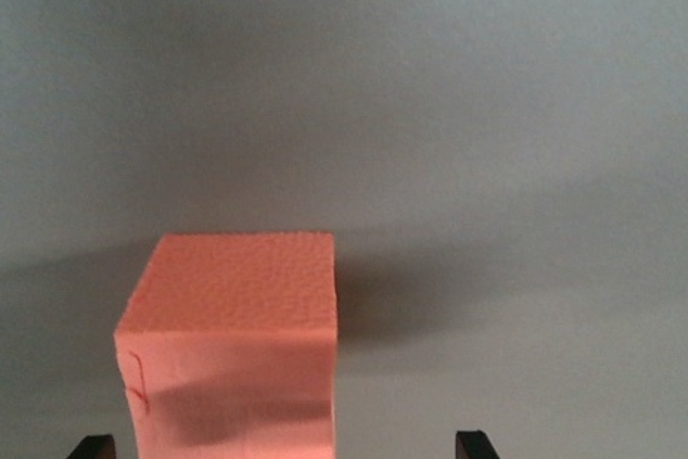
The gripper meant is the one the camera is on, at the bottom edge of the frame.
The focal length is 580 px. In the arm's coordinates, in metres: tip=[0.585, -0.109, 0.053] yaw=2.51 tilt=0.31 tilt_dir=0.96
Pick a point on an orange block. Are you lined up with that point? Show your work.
Orange block: pixel (236, 367)
Going straight down, the gripper lands at: (288, 425)
Gap right in the image ≈ -0.014 m
Gap up in the image ≈ 0.021 m
Image right, in the arm's axes = (cos(yaw), sin(yaw)) = (cos(2.51), sin(2.51)) = (-0.807, 0.590)
Image up, in the arm's axes = (-sin(yaw), cos(yaw)) = (-0.590, -0.807)
Move = gap right · image right + gap up · image up = -0.014 · (-0.807, 0.590) + 0.021 · (-0.590, -0.807) = (-0.001, -0.025) m
Target = tip + move = (0.585, -0.109) + (-0.001, -0.025) = (0.584, -0.134) m
Length of the move = √((-0.001)² + (-0.025)²) = 0.025 m
Lined up (within 0.02 m)? 0.025 ≥ 0.02, so no
